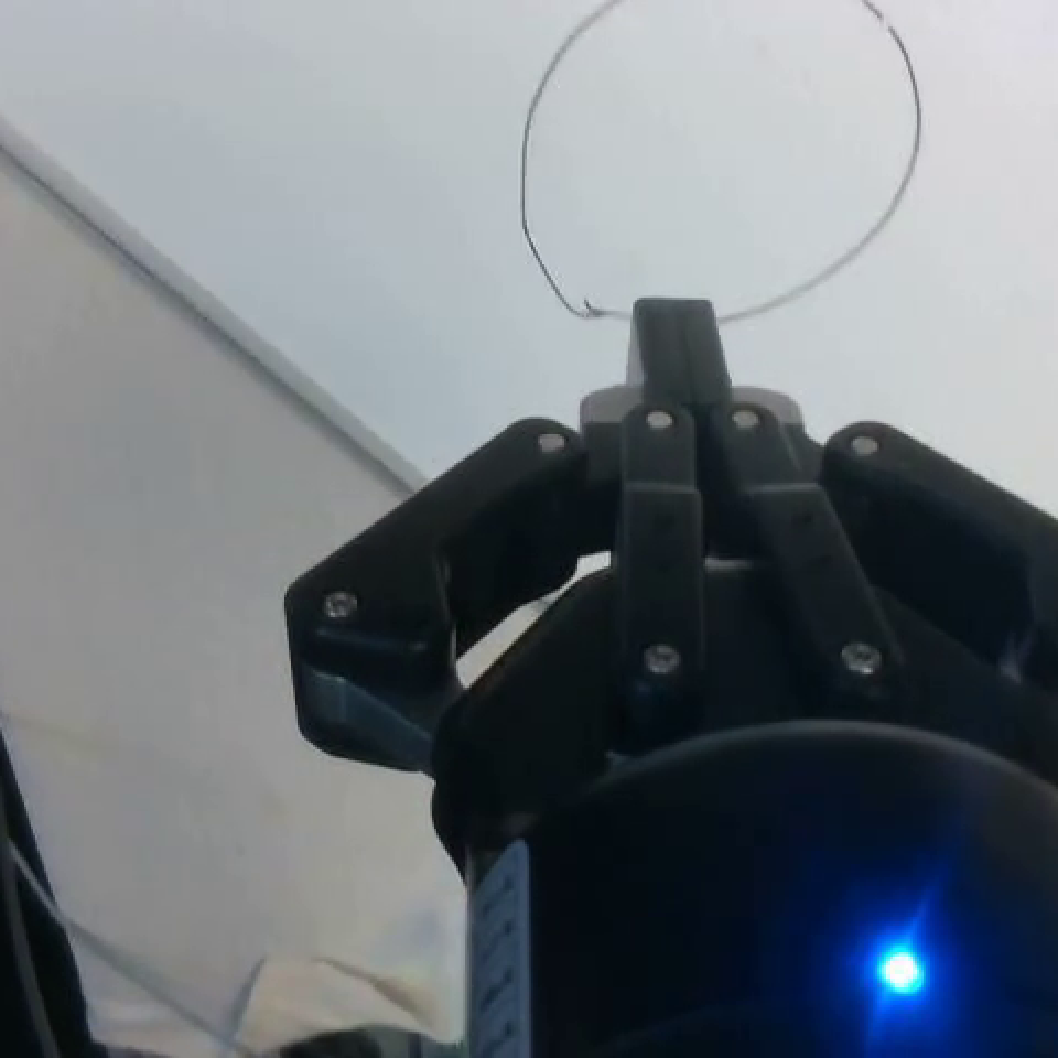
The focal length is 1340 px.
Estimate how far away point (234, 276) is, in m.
0.542
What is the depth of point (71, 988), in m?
0.913
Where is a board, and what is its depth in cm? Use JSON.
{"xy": [1037, 285], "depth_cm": 52.3}
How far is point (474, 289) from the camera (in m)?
0.539
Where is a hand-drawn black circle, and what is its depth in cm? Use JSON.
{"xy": [724, 153], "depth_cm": 49.4}
